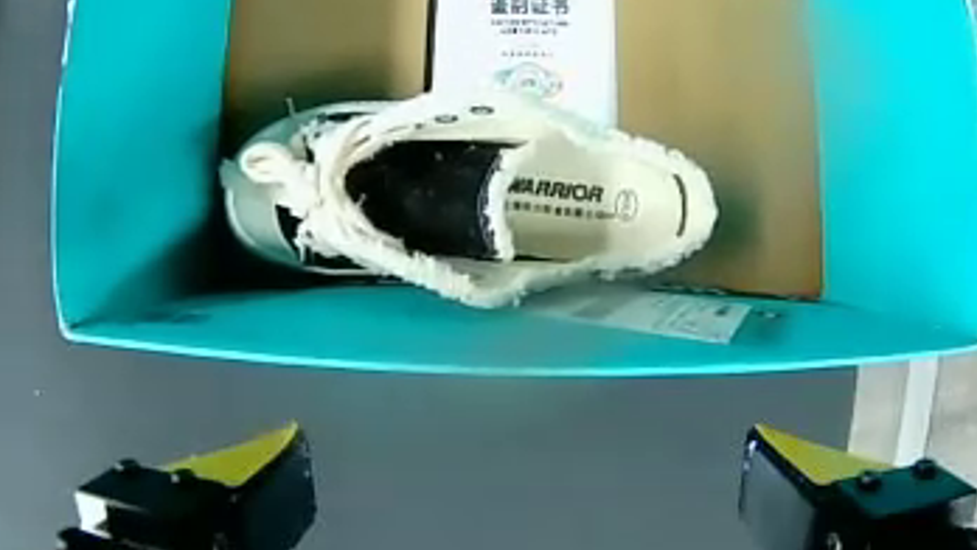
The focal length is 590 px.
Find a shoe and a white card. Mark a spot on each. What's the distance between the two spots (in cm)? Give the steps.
Shoe: pixel (481, 197), depth ≈ 26.2 cm
White card: pixel (532, 29), depth ≈ 34.6 cm
Offset in the image plane ≈ 11.1 cm
Depth offset = 34.6 − 26.2 = 8.4 cm
Total distance = √(offset in the image plane² + depth offset²) = √(11.1² + 8.4²) = 13.9 cm
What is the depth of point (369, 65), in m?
0.345
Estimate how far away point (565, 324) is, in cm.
24.4
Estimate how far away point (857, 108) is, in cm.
30.1
